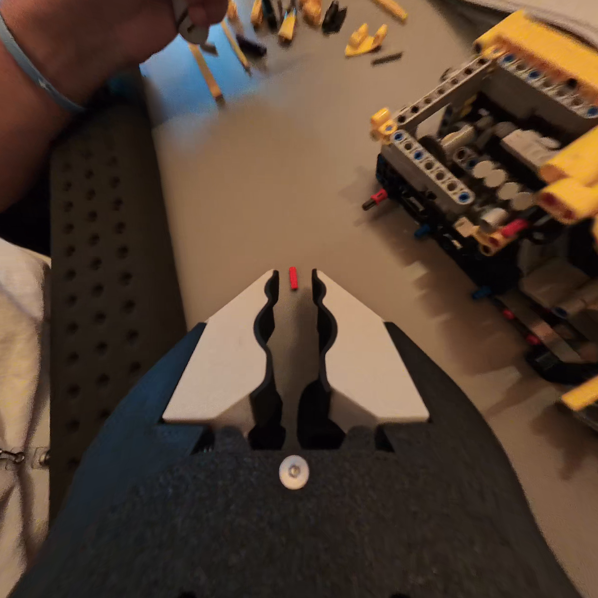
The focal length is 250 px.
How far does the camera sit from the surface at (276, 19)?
about 23.1 centimeters
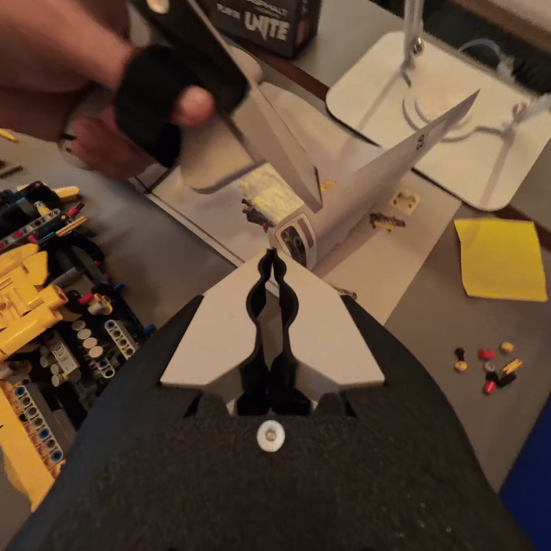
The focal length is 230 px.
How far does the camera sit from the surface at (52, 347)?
about 15.5 centimeters
